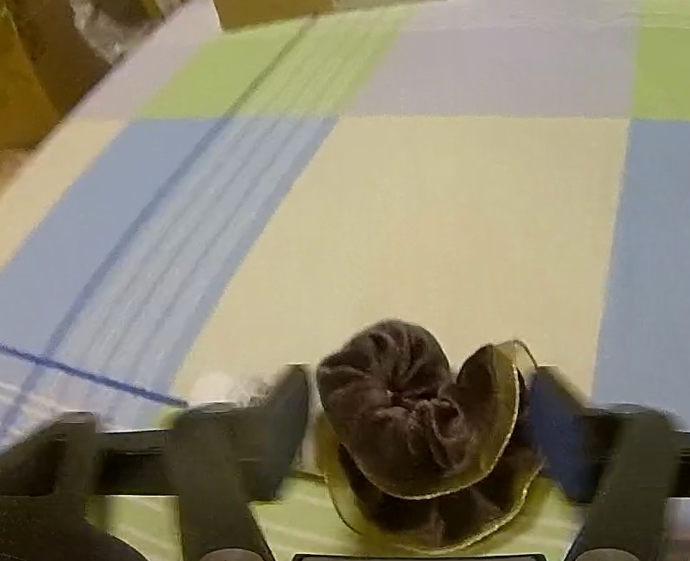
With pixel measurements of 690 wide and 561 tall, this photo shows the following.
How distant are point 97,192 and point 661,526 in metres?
0.333

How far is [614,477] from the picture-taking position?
0.242ft

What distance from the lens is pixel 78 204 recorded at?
336 mm

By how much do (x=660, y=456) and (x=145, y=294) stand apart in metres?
0.234

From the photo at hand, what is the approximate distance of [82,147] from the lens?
38.0 cm

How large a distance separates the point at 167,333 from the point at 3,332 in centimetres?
9.8

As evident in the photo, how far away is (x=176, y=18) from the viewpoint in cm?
49.2

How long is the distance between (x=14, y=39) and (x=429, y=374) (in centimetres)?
98.7

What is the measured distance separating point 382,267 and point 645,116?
143 millimetres

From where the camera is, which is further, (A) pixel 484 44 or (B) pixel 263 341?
(A) pixel 484 44

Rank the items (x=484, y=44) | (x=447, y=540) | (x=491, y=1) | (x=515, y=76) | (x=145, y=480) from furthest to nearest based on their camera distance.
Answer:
(x=491, y=1) → (x=484, y=44) → (x=515, y=76) → (x=447, y=540) → (x=145, y=480)

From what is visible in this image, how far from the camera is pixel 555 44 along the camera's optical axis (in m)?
0.326

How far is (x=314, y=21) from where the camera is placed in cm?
41.7

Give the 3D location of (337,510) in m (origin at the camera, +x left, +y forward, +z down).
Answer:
(0.003, 0.184, 0.069)

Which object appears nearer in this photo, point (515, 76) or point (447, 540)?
point (447, 540)

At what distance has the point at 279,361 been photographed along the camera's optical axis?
0.229 metres

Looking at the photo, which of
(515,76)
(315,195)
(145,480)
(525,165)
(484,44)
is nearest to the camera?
(145,480)

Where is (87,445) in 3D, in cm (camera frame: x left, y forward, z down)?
(3.7, 8.5, 2.4)

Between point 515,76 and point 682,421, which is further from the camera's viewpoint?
point 515,76

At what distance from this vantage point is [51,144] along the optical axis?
397 millimetres

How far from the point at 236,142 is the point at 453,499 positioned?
23.2 centimetres

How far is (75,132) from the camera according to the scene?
0.397 meters

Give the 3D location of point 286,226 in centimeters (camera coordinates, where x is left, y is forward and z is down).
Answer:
(2.5, 27.8, -2.3)
